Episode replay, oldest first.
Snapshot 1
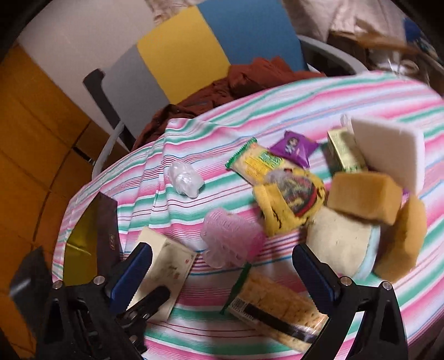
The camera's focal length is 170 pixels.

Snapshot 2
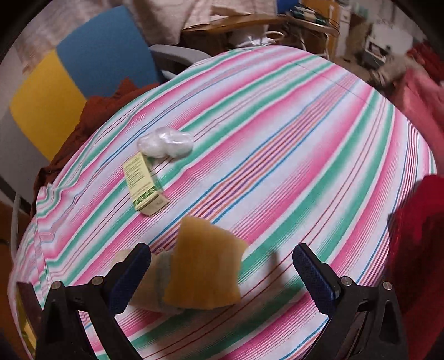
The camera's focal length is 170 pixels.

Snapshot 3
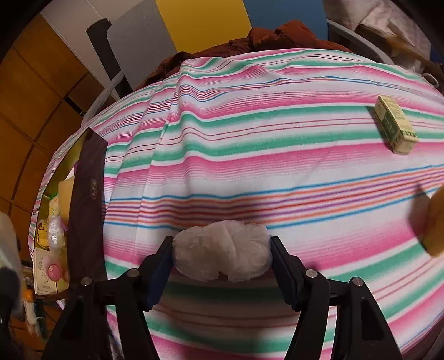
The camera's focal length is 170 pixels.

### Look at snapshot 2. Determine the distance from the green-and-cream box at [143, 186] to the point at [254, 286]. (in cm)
14.8cm

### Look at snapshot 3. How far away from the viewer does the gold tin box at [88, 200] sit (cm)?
17.2cm

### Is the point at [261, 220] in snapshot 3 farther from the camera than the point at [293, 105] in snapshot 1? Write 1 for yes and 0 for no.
0

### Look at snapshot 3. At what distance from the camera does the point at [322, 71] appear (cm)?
17.8cm

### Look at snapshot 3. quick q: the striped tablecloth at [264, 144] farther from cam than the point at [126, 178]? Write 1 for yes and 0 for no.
0

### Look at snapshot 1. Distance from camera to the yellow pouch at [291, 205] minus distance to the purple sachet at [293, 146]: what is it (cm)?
-5.2cm

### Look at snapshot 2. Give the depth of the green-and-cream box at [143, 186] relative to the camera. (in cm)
16.7cm

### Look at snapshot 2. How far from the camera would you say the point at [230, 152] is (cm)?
19.8cm

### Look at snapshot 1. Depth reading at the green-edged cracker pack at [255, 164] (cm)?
21.6cm

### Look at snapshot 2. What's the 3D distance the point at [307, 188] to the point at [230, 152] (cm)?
9.6cm

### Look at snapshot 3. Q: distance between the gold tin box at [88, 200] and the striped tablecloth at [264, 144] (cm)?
22.2cm

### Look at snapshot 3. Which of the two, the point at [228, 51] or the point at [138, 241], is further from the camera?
the point at [228, 51]

